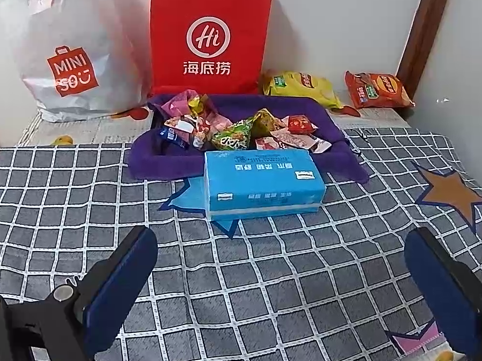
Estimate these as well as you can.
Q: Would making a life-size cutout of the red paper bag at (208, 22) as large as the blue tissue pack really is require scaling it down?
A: Yes
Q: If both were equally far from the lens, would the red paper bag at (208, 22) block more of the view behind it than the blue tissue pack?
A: Yes
